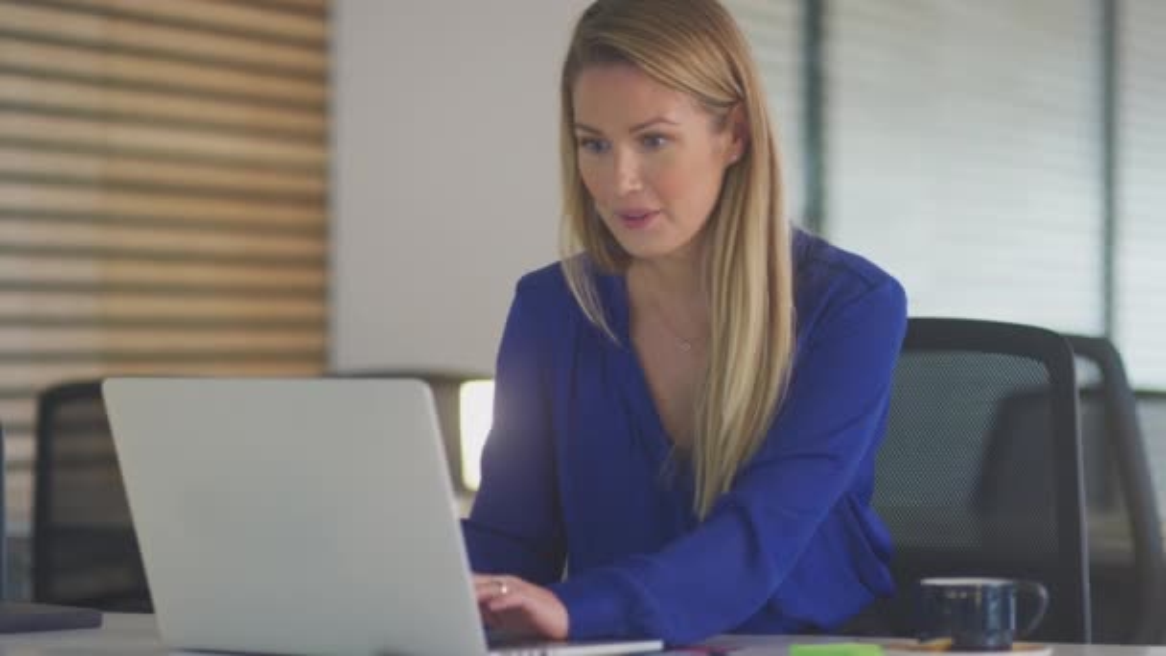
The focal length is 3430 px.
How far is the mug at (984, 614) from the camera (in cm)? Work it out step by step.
Endpoints: (918, 613), (1045, 613)
Actual span ≈ 10.2 cm
Span in pixels = 1045 - 918 = 127 px
Distance from the camera = focal length * actual span / span in pixels = 3430 * 10.2 / 127 = 275.5 cm
